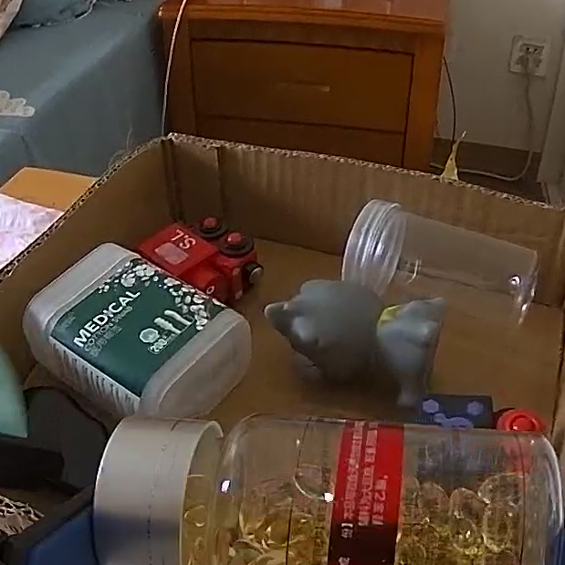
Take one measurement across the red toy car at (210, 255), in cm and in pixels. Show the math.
True span: about 5.7 cm
Edge pixels: (163, 229), (256, 281)
Apparent span = sqrt((256 - 163)^2 + (281 - 229)^2) = 107 px
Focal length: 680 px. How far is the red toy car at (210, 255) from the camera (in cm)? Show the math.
Distance = focal length * true span / apparent span = 680 * 5.7 / 107 = 36.2 cm
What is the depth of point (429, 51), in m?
1.003
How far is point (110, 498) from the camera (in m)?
0.118
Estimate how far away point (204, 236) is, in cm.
35.3
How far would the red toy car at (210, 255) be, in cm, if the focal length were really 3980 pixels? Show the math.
Distance = focal length * true span / apparent span = 3980 * 5.7 / 107 = 212.0 cm
